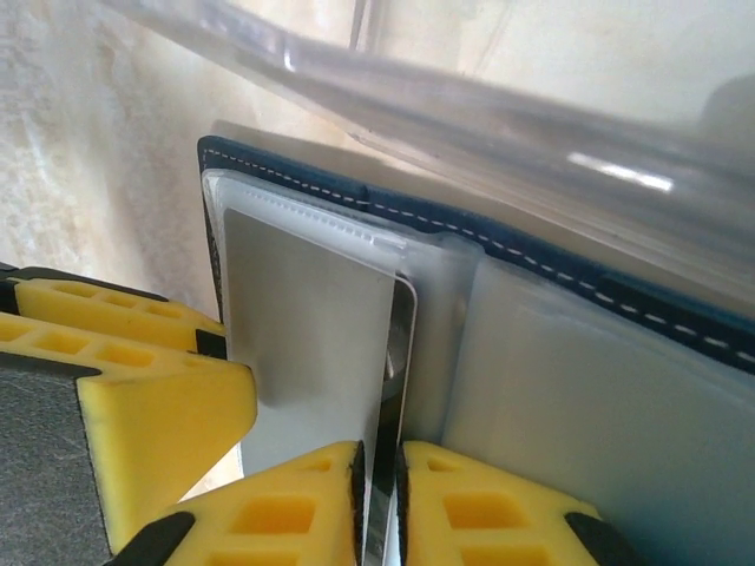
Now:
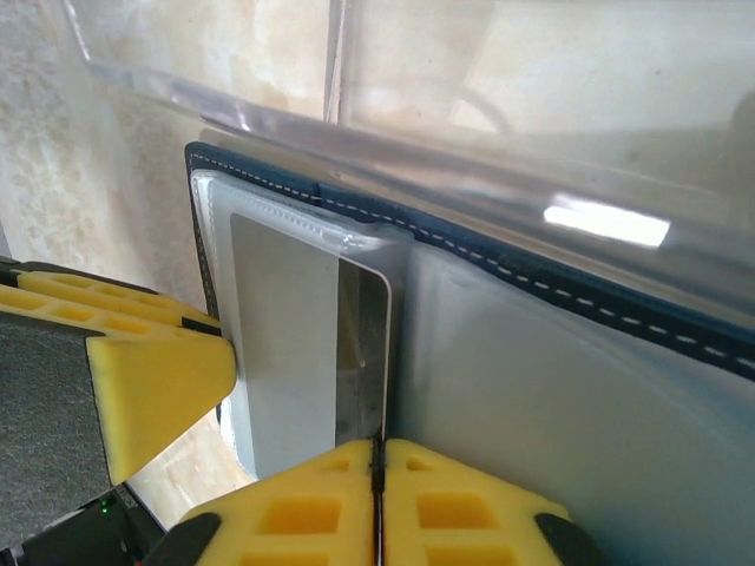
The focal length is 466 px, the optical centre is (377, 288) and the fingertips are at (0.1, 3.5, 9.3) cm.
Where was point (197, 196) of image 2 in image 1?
[210, 197]
